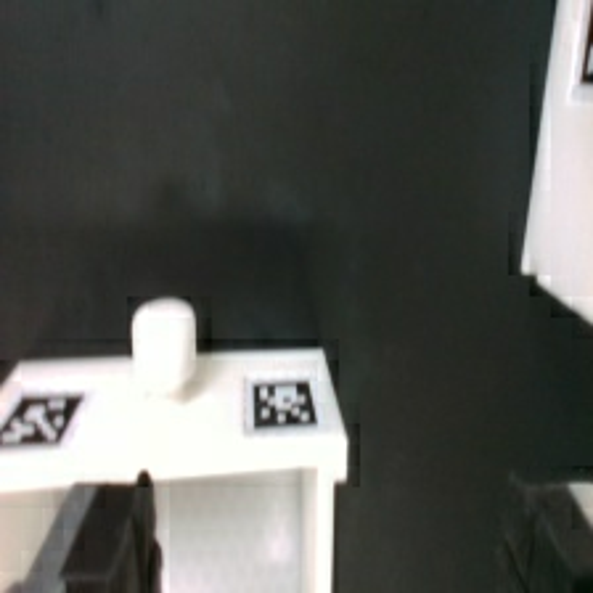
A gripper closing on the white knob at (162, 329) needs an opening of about 18 mm.
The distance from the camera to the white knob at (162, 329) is 129 mm.
